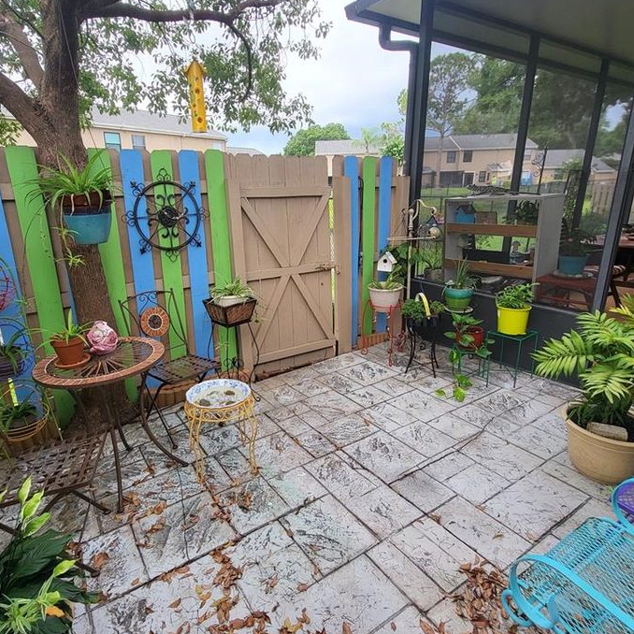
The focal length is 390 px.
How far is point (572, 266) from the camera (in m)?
3.297
